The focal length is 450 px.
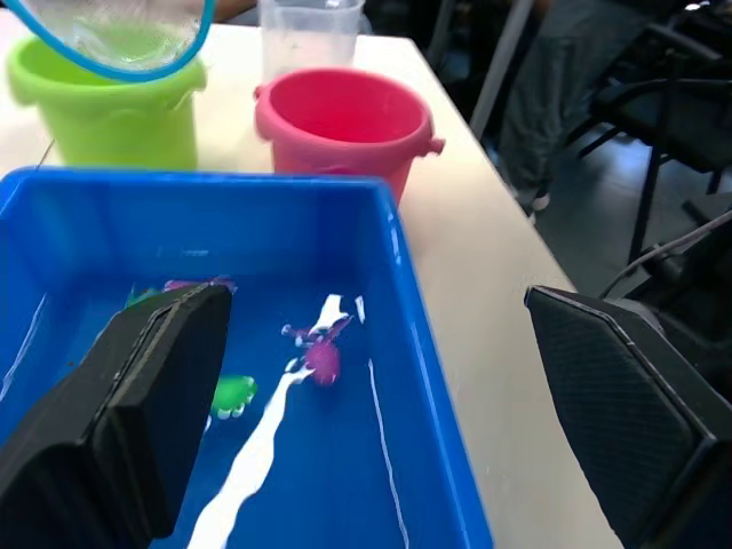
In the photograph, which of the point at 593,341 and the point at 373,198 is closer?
the point at 593,341

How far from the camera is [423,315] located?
0.583 ft

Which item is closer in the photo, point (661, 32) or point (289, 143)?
point (289, 143)

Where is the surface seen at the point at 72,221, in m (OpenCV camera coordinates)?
(-0.145, -0.028, 0.222)

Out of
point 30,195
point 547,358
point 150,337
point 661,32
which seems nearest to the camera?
point 150,337

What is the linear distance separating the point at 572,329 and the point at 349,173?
7.28 inches

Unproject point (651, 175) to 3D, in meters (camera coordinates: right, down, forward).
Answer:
(0.761, -0.265, 1.158)

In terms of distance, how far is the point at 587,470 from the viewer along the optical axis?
7.7 cm

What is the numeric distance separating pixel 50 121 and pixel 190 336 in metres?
0.261

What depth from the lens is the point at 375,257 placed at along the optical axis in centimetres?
22.2

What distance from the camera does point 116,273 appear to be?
0.804 feet

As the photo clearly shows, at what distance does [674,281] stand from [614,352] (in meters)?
0.457

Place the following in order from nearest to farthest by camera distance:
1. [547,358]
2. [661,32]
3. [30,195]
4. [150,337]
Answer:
[150,337] < [547,358] < [30,195] < [661,32]

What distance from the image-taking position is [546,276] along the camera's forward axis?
0.320 m

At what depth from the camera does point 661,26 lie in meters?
1.000

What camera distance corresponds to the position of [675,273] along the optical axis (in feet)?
1.427

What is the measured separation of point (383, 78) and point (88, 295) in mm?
235

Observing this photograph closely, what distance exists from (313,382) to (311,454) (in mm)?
35

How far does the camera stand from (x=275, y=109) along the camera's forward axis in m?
0.281

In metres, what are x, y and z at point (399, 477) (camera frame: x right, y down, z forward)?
(0.015, 0.080, 0.177)

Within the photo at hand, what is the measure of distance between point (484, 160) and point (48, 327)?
0.369 metres

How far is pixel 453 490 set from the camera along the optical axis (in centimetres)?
12.7

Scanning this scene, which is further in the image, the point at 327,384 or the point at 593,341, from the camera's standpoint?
the point at 327,384
